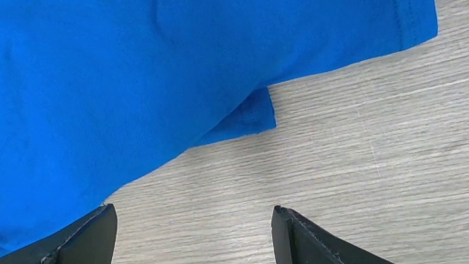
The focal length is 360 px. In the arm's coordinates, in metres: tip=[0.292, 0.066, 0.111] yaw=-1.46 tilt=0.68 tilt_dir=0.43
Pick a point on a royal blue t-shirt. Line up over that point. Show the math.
Royal blue t-shirt: pixel (68, 72)
Spot straight below the gripper: (232, 167)
Error right in the image ≈ -0.098 m
Error up in the image ≈ 0.061 m
Image right, in the arm's axes = (cos(yaw), sin(yaw)) = (cos(-1.46), sin(-1.46)) = (0.111, -0.994)
Image up, in the arm's axes = (-sin(yaw), cos(yaw)) = (0.994, 0.111)
Move = error right · image right + error up · image up = -0.098 · (0.111, -0.994) + 0.061 · (0.994, 0.111) = (0.050, 0.104) m
Goal = tip + move = (0.292, 0.066) + (0.050, 0.104) = (0.342, 0.170) m
Length of the move = √(0.050² + 0.104²) = 0.115 m
Lined up before moving (within 0.02 m)? 0.115 ≥ 0.02, so no
